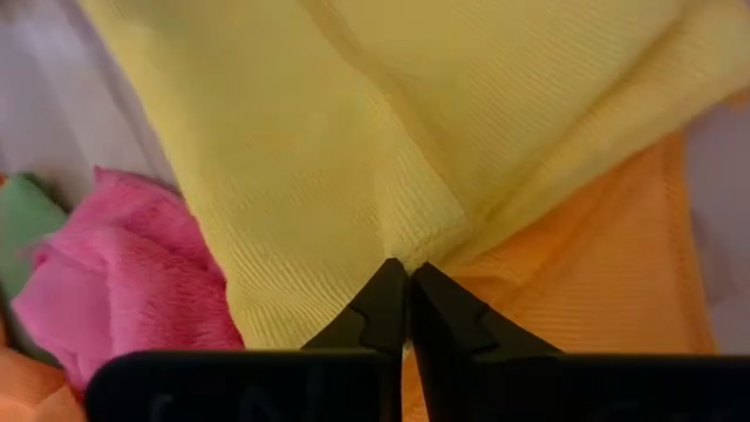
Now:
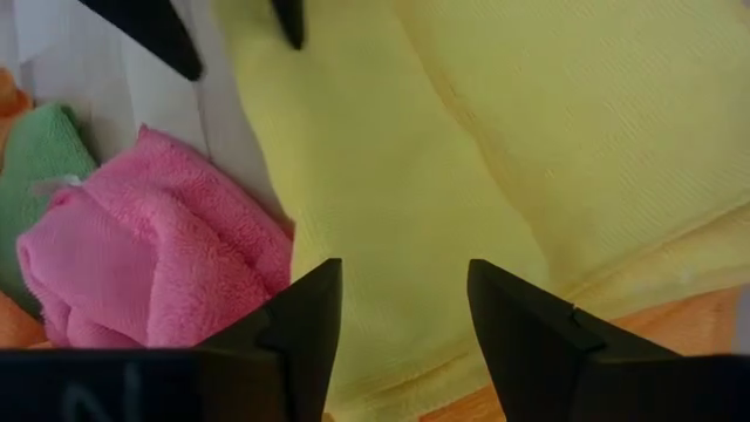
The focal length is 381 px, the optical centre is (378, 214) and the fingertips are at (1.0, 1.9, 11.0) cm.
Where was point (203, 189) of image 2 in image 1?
[152, 211]
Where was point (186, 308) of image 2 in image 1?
[137, 326]
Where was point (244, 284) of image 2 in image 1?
[198, 287]
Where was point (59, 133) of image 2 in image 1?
[28, 199]
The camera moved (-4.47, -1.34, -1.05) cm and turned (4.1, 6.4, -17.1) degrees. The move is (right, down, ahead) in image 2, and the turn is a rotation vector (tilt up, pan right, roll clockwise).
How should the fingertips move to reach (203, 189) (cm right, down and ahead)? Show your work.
Same point in image 1: (152, 211)
Lens distortion: small
Without the rotation = (152, 211) rotated by (-4.1, -6.4, 17.1) degrees = (100, 161)
Parallax in x = 100 - 203 = -103 px
Pixels from centre = 100 - 378 = -278 px
Depth = (focal length · move right - pixels from centre · move ahead) / parallax = (381 · (-4.47) - (-278) · (-1.05)) / (-103) = (-1703.07 - 291.9) / (-103) = -1994.97 / (-103) = 19.4 cm
Right of the camera = (x - centre x) · depth / focal length = (203 - 378) · 19.4 / 381 = -8.9 cm
Down from the camera = (y - centre y) · depth / focal length = (189 - 214) · 19.4 / 381 = -1.3 cm
Offset = (right, down, depth) - fingertips = (-8.9, -1.3, 19.4) - (1.0, 1.9, 11.0) = (-9.9, -3.2, 8.4) cm
Between the fingers? no
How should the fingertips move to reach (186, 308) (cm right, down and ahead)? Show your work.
Same point in image 1: (137, 326)
Lens distortion: small
Without the rotation = (137, 326) rotated by (-4.1, -6.4, 17.1) degrees = (38, 276)
Parallax in x = 38 - 186 = -148 px
Pixels from centre = 38 - 378 = -340 px
Depth = (focal length · move right - pixels from centre · move ahead) / parallax = (381 · (-4.47) - (-340) · (-1.05)) / (-148) = (-1703.07 - 357) / (-148) = -2060.07 / (-148) = 13.9 cm
Right of the camera = (x - centre x) · depth / focal length = (186 - 378) · 13.9 / 381 = -7.0 cm
Down from the camera = (y - centre y) · depth / focal length = (308 - 214) · 13.9 / 381 = 3.4 cm
Offset = (right, down, depth) - fingertips = (-7.0, 3.4, 13.9) - (1.0, 1.9, 11.0) = (-8.0, 1.5, 2.9) cm
Between the fingers? no
